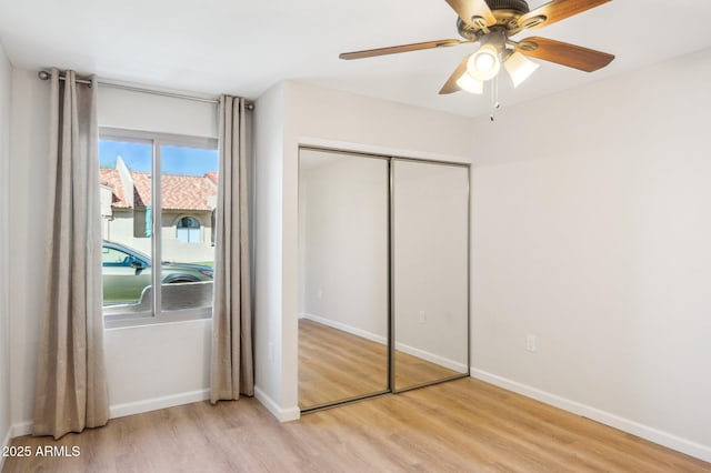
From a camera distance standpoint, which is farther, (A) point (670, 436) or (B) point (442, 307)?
(B) point (442, 307)

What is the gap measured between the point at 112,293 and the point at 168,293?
0.39m

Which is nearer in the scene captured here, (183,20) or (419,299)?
(183,20)

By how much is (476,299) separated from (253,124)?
2.54m

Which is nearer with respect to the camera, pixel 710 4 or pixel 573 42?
pixel 710 4

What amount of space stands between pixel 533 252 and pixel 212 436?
2.79 meters

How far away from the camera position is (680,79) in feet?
9.40

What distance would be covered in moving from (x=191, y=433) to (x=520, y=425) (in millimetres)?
2265

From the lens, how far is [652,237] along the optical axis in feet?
9.80

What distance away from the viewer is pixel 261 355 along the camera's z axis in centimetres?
365

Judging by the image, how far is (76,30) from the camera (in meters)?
2.49

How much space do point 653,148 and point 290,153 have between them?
2.45 meters

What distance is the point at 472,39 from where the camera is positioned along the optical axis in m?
1.92

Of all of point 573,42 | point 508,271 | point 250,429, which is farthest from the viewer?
point 508,271

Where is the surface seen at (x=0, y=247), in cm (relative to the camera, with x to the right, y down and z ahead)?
(-211, 6, 270)

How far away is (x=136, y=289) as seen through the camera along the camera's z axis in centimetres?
353

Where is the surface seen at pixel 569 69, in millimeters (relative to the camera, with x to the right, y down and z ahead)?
(1426, -1115, 3035)

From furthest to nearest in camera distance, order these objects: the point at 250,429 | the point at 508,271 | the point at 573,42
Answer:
the point at 508,271, the point at 250,429, the point at 573,42

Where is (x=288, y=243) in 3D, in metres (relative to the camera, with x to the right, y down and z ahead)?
(-0.49, 0.05, 3.29)

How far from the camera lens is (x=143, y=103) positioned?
3439mm

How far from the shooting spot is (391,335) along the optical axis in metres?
3.85

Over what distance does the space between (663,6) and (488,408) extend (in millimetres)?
2815

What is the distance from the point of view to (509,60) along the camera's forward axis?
2061 millimetres
